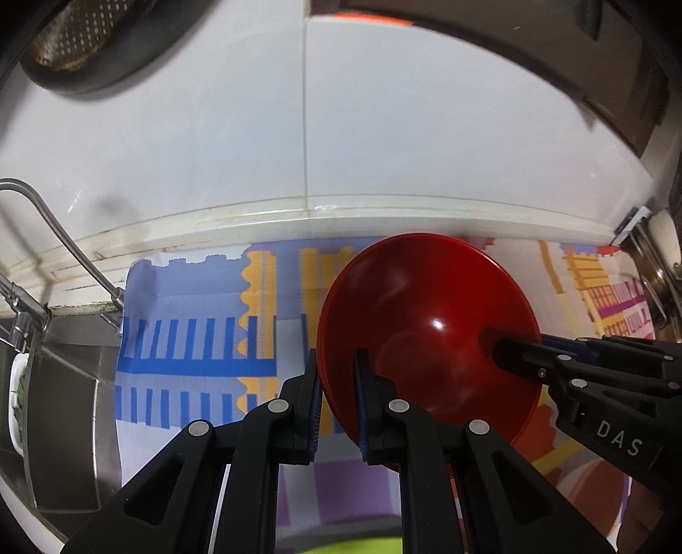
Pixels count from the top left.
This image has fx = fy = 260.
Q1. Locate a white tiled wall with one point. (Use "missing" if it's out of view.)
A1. <299, 128>

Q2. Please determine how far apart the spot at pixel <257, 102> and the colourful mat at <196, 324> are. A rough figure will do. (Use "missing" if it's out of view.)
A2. 210mm

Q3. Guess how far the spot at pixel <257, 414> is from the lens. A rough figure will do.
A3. 70mm

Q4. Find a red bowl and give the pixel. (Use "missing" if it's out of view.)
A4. <431, 328>

